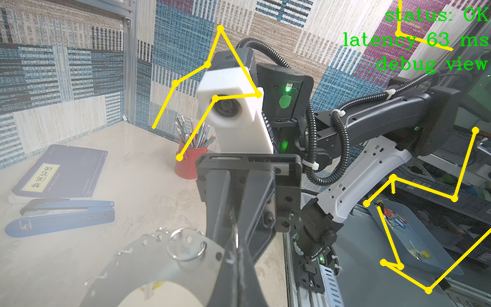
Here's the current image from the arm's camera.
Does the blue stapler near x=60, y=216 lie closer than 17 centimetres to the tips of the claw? No.
